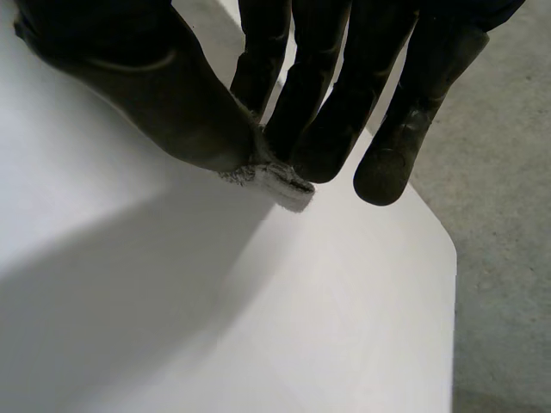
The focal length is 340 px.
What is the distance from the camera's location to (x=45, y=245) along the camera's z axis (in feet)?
0.558

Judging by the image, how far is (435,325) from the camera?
0.426m

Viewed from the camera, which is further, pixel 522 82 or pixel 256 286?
pixel 522 82

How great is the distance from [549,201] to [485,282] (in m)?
0.196

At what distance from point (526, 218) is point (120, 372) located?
2.264ft

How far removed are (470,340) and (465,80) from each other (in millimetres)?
544

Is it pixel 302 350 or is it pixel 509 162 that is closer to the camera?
pixel 302 350

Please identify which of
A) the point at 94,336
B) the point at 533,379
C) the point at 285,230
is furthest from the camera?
the point at 533,379

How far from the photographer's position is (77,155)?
21.0 centimetres

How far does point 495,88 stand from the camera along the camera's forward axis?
1.827ft

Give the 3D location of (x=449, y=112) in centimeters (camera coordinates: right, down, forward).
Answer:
(31.6, -16.3, 60.0)

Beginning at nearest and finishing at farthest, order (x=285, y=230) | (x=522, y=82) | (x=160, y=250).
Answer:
(x=160, y=250)
(x=285, y=230)
(x=522, y=82)

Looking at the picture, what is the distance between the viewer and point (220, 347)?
0.205 metres

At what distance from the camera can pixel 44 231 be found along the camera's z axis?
0.173 meters

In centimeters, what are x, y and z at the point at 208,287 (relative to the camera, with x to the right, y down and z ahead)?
(-4.2, 5.5, 22.2)

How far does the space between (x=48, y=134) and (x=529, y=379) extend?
3.069ft

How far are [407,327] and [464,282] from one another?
407 mm

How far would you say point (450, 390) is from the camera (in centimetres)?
37.9

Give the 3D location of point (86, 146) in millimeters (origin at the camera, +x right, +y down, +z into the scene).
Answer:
(-120, -37, 217)

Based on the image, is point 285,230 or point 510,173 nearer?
point 285,230

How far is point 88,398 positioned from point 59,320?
3.7cm

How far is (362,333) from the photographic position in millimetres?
309

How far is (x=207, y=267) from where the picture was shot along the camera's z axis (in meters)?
0.230
